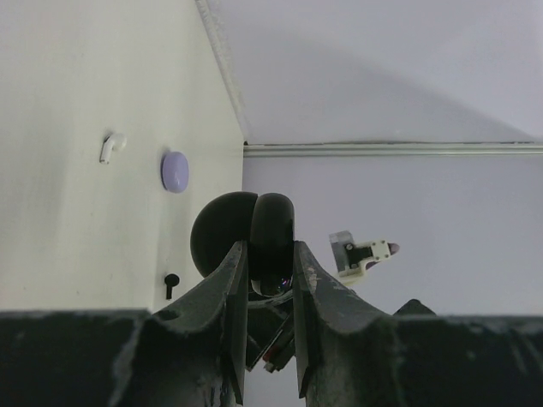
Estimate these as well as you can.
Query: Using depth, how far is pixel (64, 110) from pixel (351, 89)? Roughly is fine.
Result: 63 centimeters
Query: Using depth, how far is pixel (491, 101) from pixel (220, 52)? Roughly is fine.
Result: 63 centimeters
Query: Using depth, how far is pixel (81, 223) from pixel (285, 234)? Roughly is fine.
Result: 17 centimeters
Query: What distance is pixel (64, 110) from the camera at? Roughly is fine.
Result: 22 centimeters
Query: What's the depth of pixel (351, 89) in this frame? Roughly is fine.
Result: 74 centimeters
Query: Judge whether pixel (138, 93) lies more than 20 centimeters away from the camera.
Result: Yes
